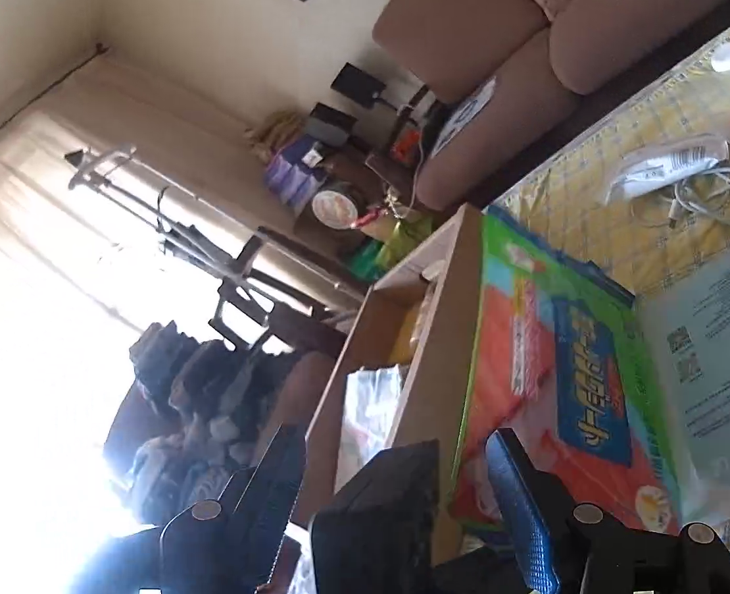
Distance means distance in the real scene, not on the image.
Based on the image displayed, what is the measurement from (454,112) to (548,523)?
1517mm

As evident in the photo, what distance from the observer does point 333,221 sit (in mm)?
2035

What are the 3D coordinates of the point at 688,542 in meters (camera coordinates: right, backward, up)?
(0.067, -0.052, -0.050)

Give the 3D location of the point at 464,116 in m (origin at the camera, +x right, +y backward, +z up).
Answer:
(0.303, -1.161, 0.572)

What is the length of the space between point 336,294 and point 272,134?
0.94 m

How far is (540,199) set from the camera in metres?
0.47

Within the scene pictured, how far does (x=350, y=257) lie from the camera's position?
7.087 ft

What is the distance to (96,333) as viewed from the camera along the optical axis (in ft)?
5.00

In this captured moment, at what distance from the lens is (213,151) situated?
2.06 metres

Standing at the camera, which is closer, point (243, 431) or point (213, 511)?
point (213, 511)

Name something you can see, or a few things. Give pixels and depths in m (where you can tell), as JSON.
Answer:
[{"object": "cardboard box", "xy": [404, 364]}, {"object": "white tube", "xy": [667, 166], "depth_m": 0.241}, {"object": "green pack", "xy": [542, 377]}]

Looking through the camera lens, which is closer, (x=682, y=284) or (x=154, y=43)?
(x=682, y=284)

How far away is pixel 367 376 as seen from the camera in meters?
0.44

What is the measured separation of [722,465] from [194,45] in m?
2.66

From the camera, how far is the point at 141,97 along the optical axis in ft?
6.51

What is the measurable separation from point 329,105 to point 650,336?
2.08 meters

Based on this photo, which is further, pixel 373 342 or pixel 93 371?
pixel 93 371

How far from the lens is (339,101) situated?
1.94 meters
